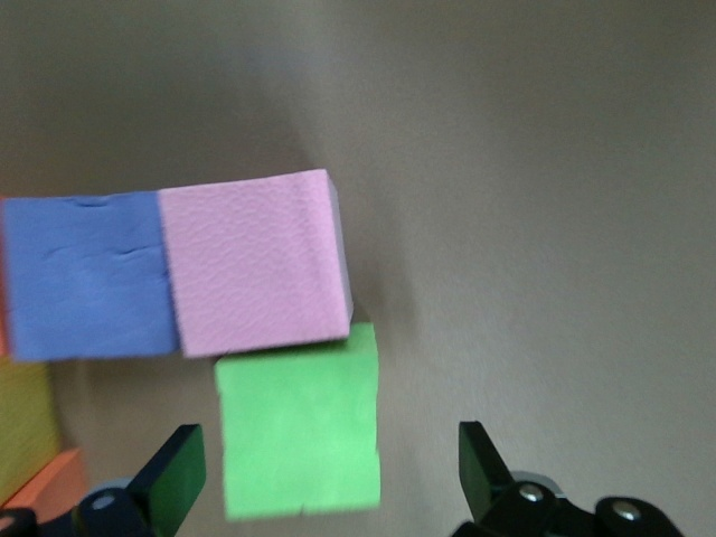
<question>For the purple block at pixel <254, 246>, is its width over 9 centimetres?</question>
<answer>no</answer>
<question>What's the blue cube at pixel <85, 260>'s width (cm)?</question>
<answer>5.6 centimetres</answer>
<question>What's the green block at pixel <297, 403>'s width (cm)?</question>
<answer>5.5 centimetres</answer>
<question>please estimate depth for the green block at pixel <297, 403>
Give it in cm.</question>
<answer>15.4 centimetres</answer>
